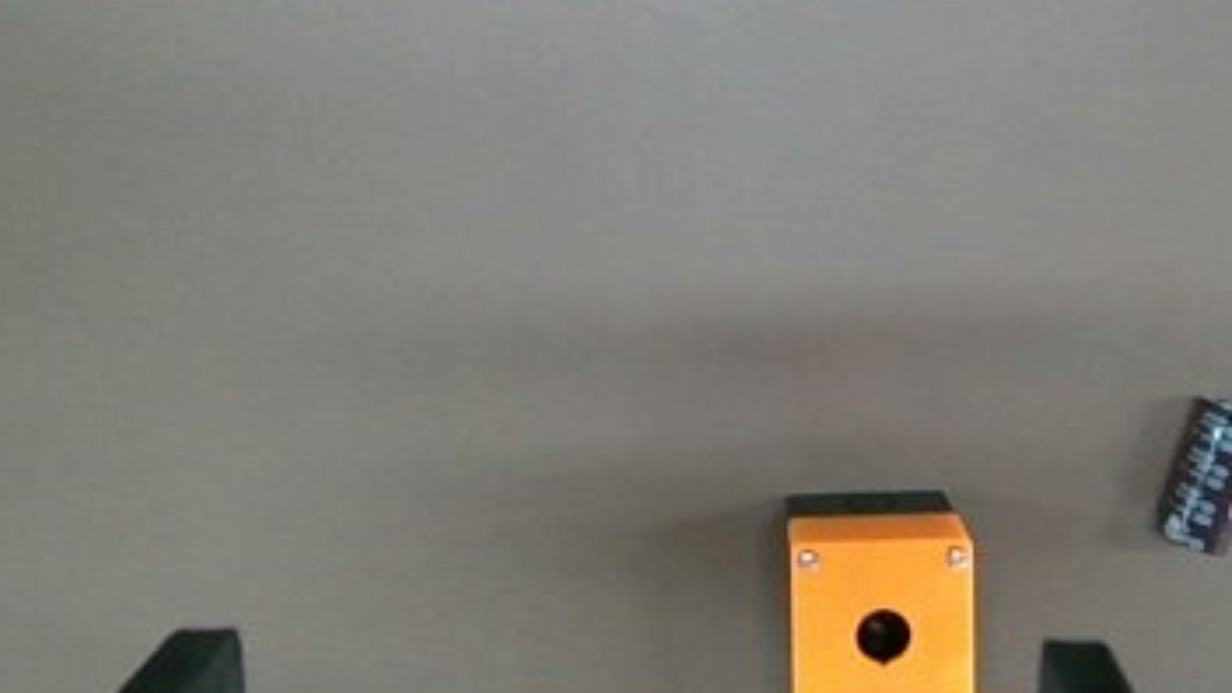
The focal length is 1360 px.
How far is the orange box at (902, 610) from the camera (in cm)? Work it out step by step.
True size ≈ 7.1 cm
Edge pixels: (792, 610), (971, 610)
Apparent size = 971 - 792 = 179 px
Depth = focal length * true size / apparent size = 1360 * 7.1 / 179 = 53.9 cm
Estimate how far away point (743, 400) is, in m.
0.590
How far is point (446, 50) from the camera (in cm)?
57.5
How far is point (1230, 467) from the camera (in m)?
0.568
